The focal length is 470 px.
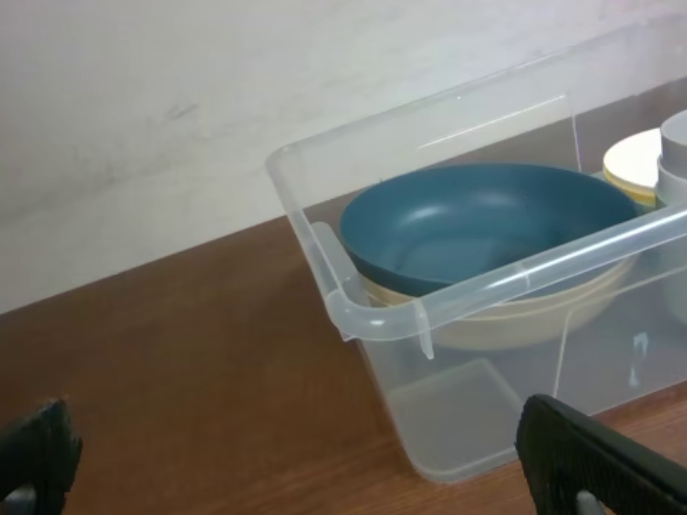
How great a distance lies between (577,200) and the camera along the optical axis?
1.257ft

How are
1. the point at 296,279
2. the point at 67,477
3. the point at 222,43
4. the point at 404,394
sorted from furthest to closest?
the point at 222,43 → the point at 296,279 → the point at 404,394 → the point at 67,477

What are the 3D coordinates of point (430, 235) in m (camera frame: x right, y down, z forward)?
(0.076, -0.020, 0.421)

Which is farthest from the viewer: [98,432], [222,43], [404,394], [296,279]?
[222,43]

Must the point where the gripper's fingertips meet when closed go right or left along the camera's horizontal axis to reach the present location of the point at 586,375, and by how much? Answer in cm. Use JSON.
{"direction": "right", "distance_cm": 13.5}

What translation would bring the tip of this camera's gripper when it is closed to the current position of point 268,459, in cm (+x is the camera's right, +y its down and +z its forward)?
(-4.0, 9.9, 20.5)

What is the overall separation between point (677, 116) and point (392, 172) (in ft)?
0.704

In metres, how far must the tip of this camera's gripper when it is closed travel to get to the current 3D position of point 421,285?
0.202

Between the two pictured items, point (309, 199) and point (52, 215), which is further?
point (52, 215)

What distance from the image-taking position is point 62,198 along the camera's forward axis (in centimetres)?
55.0

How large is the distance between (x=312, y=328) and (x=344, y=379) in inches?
2.90

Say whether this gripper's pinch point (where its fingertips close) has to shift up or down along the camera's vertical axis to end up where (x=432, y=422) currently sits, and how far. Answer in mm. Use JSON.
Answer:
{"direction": "down", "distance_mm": 69}

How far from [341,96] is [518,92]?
223 mm

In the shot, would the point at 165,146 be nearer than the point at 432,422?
No

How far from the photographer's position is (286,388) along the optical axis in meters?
0.351

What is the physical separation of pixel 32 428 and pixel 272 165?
325 millimetres

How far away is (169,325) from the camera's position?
465 millimetres

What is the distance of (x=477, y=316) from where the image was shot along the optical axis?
0.194 meters

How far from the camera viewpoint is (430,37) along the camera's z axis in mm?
574

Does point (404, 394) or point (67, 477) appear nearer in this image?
point (67, 477)

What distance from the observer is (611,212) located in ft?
1.148

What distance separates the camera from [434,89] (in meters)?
0.603

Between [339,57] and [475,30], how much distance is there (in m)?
0.172

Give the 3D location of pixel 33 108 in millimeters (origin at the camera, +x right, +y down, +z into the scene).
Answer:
(-356, -172, 501)

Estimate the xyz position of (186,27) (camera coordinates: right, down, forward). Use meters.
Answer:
(-0.176, -0.258, 0.506)

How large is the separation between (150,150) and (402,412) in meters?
0.436

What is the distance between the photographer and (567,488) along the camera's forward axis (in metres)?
0.085
